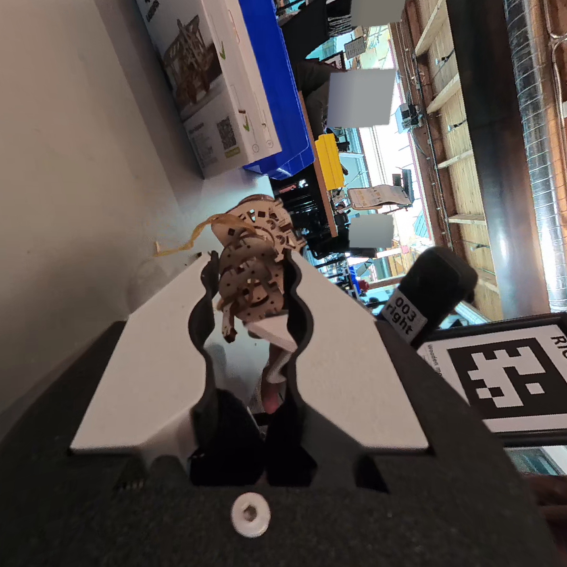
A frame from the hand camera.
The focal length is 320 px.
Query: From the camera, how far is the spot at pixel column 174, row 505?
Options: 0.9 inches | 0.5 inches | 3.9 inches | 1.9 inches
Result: 1.9 inches
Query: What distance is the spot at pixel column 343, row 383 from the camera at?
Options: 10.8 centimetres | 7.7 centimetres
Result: 7.7 centimetres
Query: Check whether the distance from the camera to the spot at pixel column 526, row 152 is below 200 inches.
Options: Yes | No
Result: Yes
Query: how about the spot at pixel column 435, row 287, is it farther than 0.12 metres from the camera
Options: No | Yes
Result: Yes
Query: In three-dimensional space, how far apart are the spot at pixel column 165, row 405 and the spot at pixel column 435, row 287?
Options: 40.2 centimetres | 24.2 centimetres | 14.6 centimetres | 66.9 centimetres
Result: 24.2 centimetres
